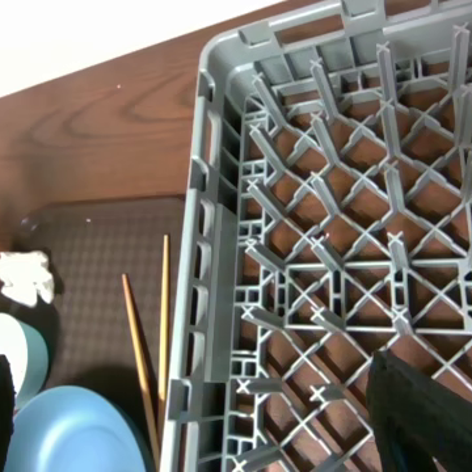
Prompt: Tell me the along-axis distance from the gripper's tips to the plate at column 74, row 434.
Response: 25.2 cm.

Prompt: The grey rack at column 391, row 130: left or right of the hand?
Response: Right.

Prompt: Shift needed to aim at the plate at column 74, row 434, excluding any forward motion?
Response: 13.1 cm left / 31.5 cm down.

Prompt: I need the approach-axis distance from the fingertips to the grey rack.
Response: 28.0 cm.

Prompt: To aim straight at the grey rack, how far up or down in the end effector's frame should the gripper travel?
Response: 0.4 cm up.

